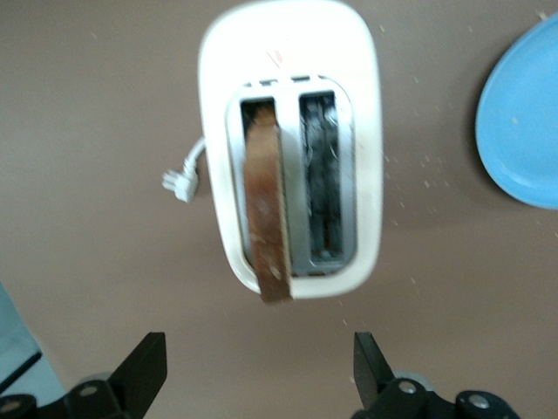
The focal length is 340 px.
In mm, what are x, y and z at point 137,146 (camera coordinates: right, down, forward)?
(-180, -83, 418)

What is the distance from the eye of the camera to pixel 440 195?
400 mm

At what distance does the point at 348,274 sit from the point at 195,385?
395mm

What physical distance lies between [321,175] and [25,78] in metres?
0.395

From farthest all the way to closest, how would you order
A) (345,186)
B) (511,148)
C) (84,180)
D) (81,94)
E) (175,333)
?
(175,333) > (84,180) > (81,94) > (511,148) > (345,186)

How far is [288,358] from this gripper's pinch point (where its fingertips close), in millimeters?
366

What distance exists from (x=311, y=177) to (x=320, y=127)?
0.037 m

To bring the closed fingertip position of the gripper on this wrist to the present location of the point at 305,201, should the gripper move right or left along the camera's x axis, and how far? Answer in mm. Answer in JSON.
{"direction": "right", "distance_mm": 28}

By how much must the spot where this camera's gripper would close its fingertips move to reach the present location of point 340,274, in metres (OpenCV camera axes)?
(0.057, -0.014, 0.103)

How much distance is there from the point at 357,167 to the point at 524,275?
1.075ft

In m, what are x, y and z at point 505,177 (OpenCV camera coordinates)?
(0.247, -0.039, 0.371)

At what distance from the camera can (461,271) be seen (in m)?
0.427

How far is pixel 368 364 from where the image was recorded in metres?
0.122

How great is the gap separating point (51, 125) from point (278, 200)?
393mm

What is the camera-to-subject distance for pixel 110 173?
1.423 feet

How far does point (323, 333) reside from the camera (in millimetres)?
477

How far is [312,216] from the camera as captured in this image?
26.7cm

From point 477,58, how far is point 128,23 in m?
0.381

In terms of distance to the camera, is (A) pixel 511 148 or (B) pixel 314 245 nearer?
(B) pixel 314 245

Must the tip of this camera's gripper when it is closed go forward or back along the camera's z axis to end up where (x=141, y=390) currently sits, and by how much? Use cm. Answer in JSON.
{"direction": "back", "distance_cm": 3.9}

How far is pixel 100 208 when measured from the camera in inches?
17.75

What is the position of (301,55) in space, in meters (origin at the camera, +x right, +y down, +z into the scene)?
(0.013, -0.103, 0.221)

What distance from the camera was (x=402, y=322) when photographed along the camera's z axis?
1.503 feet

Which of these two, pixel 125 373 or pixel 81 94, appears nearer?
pixel 125 373

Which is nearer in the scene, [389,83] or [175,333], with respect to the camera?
[389,83]

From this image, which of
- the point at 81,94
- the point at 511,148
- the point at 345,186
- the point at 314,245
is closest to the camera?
the point at 345,186

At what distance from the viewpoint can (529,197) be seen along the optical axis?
1.218 feet
